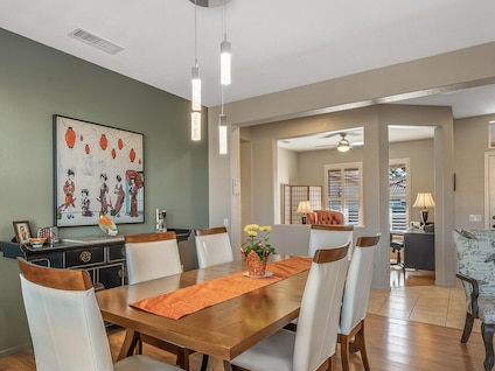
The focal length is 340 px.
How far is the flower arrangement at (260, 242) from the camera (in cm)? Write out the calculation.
Edge pixels: (261, 225), (261, 260)
Actual size ≈ 24.0 cm
Apparent size = 260 - 225 = 35 px
Distance = focal length * actual size / apparent size = 340 * 24.0 / 35 = 233.1 cm
